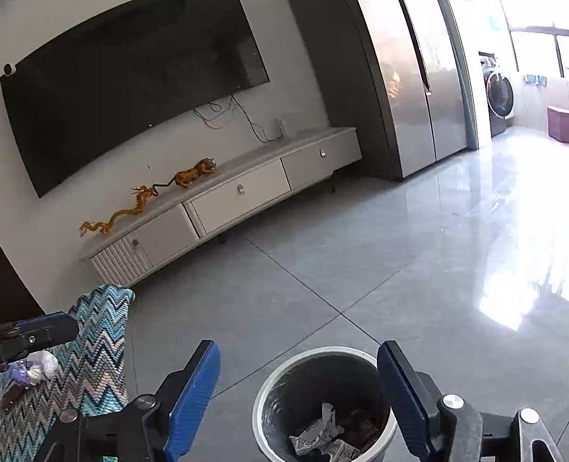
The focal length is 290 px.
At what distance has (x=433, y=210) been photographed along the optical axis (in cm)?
132.1

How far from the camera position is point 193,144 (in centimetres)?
161.8

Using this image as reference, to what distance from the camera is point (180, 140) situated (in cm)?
157.3

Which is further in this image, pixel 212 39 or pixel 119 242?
pixel 212 39

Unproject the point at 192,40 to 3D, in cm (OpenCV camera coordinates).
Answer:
(-55.0, -115.7, 136.7)

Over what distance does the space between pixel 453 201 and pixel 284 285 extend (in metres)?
1.00

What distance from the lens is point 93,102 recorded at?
1.21m

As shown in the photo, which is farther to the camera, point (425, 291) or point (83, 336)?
point (425, 291)

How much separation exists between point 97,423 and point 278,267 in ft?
4.04

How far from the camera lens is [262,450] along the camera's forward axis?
1.130 feet

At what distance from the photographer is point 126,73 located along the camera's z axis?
1255 millimetres

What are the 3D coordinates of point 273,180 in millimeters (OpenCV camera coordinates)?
(-65, -293, 1633)

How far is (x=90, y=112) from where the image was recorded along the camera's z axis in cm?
122.2

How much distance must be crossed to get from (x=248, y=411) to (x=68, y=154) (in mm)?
1560

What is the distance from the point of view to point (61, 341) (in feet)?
0.46

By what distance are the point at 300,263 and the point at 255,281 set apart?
0.701 feet

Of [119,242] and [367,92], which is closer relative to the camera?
[119,242]

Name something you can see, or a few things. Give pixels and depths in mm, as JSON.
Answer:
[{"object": "low white TV cabinet", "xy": [230, 200], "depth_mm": 1550}, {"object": "large TV", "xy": [133, 89], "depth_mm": 1306}, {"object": "round white trash bin", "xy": [267, 440], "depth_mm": 369}]
